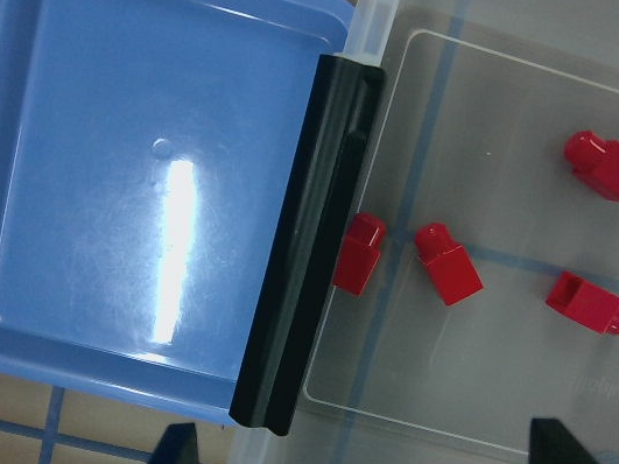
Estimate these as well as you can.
Prompt: Would you say the spot at pixel (64,255) sits under 59cm away from the camera?
Response: yes

Prompt: between the spot at pixel (528,336) and the spot at pixel (342,220) which is further from camera
Response: the spot at pixel (528,336)

Prompt: How far off is the spot at pixel (389,174) from whoever took this picture?
Response: about 42cm

Prompt: I'd like to know the distance between the spot at pixel (342,220) and the spot at pixel (64,255).
Response: about 27cm

Prompt: Camera distance of the spot at pixel (584,8)?
Response: about 40cm

Prompt: Depth estimate for the spot at pixel (303,399), please.
Response: about 45cm

Prompt: Given 70cm, is the spot at pixel (518,394) nearer the camera than that?
Response: yes

